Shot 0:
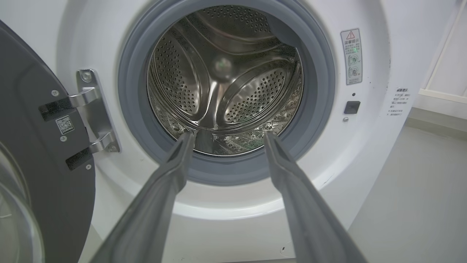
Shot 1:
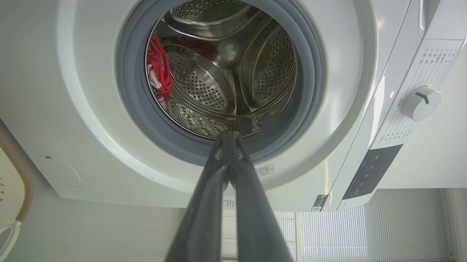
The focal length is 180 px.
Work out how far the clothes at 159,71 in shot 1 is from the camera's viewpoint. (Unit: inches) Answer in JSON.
{"result_in": 16.0}
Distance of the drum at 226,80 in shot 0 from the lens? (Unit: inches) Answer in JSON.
{"result_in": 25.4}
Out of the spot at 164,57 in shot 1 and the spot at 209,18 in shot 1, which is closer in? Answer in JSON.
{"result": "spot at 164,57 in shot 1"}
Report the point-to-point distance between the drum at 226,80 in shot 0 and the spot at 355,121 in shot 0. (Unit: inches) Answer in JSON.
{"result_in": 17.3}
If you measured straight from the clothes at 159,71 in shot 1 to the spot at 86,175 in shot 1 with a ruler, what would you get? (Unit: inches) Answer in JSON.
{"result_in": 11.6}
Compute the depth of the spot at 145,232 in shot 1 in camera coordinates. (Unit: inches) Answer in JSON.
{"result_in": 38.7}
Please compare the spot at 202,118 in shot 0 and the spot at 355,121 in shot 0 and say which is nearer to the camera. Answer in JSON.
{"result": "spot at 355,121 in shot 0"}
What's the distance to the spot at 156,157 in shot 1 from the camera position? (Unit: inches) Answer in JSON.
{"result_in": 15.3}
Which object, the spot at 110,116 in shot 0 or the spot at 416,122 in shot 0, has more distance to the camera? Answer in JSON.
{"result": "spot at 416,122 in shot 0"}
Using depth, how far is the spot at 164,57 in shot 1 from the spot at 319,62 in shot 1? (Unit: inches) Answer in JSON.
{"result_in": 13.4}
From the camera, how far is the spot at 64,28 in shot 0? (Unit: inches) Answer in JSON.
{"result_in": 8.3}
